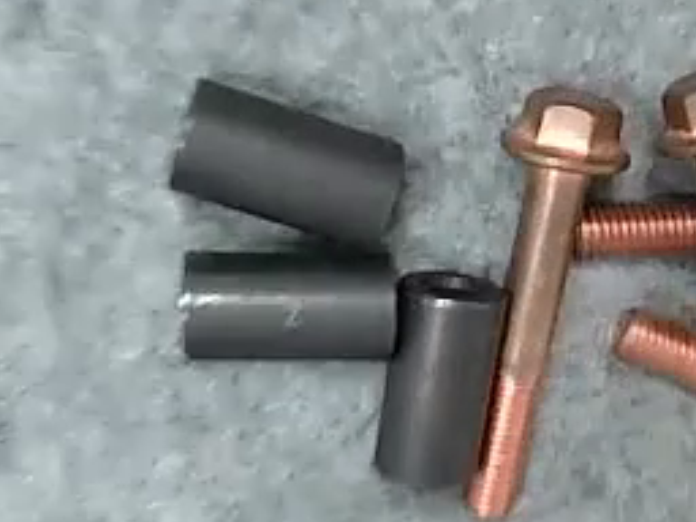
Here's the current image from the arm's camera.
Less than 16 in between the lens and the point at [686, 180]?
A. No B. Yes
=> B.
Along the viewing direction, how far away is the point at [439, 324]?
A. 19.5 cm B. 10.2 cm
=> A.
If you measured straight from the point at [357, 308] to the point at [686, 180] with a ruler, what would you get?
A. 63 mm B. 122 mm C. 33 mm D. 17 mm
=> A.
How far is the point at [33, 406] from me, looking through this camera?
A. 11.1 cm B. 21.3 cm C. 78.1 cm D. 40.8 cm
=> B.
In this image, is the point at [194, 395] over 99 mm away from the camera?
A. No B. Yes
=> B.
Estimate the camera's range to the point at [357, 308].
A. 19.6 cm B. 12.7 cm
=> A.
